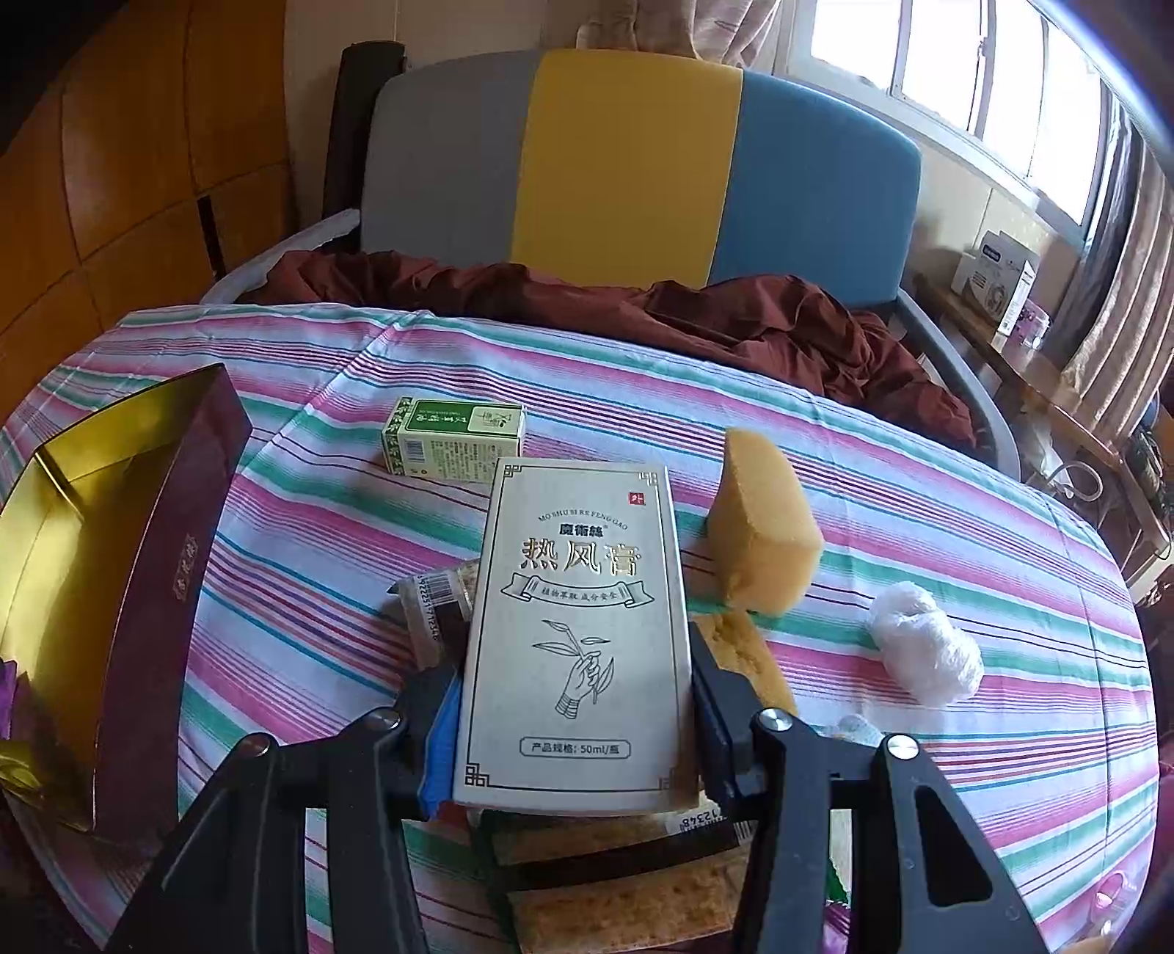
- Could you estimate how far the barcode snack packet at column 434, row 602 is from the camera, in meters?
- 0.168 m
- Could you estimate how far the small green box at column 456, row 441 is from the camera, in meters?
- 0.214 m
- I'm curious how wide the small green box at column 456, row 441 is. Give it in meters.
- 0.042 m
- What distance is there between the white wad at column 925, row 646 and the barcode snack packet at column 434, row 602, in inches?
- 8.8 in
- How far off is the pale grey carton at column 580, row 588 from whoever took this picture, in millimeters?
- 110 mm
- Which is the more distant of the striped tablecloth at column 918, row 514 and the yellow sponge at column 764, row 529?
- The striped tablecloth
